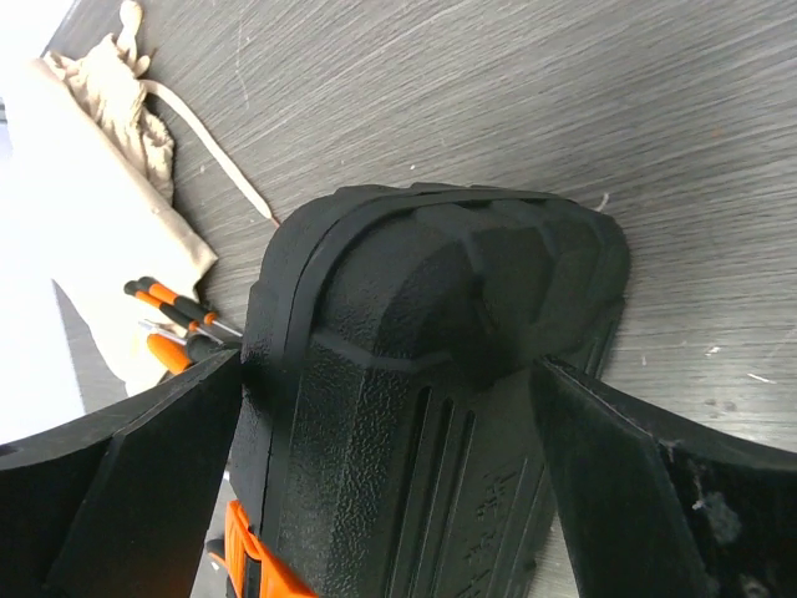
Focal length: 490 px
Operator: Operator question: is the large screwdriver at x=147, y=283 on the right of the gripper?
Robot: no
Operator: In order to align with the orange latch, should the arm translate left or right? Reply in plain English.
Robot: Should be left.
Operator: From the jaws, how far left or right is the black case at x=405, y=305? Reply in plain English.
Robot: 0.2 inches right, approximately.
